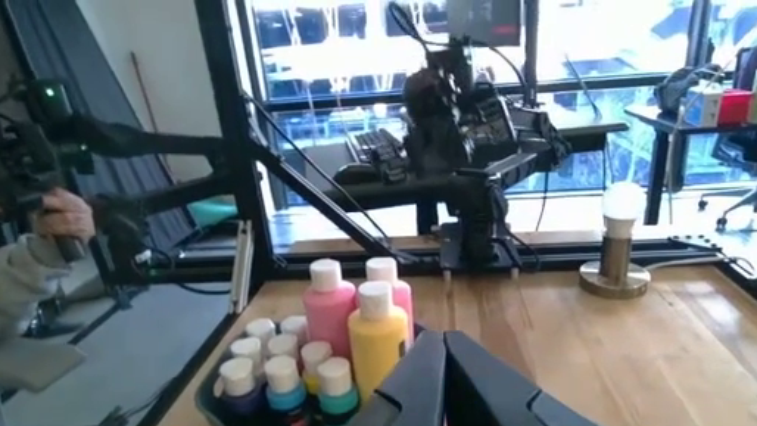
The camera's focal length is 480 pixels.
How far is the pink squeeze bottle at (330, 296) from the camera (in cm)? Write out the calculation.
True size ≈ 7.1 cm
Edges: (324, 339), (335, 261)
Size in the image = √((335 - 324)² + (339 - 261)²) = 79 px
Depth = focal length × true size / size in the image = 480 × 7.1 / 79 = 43.1 cm
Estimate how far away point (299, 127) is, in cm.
331.6
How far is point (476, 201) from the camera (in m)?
0.723
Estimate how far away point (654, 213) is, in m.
2.623
